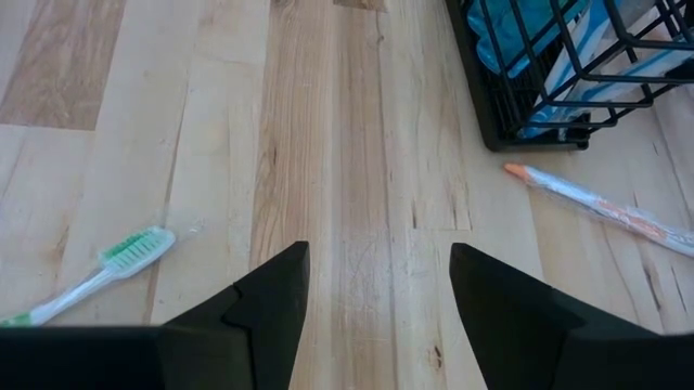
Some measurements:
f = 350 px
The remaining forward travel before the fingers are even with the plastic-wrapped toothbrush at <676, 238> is 5 inches.
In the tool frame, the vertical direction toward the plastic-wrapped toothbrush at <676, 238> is down.
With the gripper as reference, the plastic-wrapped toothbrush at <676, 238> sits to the right.
